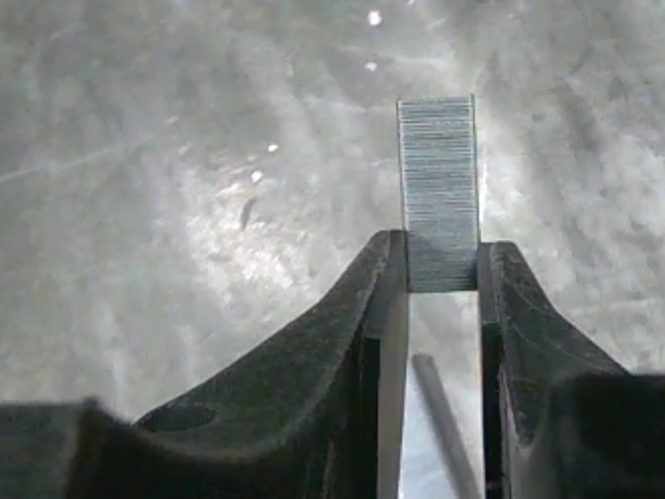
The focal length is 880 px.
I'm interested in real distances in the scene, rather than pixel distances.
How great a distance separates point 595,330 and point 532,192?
0.032 meters

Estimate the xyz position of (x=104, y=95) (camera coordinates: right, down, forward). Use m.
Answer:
(-0.052, -0.036, 0.212)

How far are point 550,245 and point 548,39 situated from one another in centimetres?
4.5

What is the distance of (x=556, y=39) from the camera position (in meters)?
0.183

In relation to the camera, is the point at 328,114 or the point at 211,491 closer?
the point at 211,491

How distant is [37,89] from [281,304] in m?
0.077

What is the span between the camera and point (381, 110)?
0.639 feet

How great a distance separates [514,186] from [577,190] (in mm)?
14

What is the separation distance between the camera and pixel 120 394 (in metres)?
0.215

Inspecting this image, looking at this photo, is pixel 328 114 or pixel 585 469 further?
pixel 328 114

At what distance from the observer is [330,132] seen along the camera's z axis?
0.650 feet

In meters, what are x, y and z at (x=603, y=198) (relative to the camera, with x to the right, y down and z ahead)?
(0.058, -0.011, 0.183)

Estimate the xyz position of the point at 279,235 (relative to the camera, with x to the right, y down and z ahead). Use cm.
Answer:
(-1.1, -0.4, 20.3)

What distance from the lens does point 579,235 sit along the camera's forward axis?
185 millimetres

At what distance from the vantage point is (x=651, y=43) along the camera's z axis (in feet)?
0.584

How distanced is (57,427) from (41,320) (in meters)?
0.190

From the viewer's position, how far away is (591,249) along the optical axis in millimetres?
184

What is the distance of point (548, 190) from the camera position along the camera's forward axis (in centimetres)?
18.6

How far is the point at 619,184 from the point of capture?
0.182 m

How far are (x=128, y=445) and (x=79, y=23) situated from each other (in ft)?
0.620
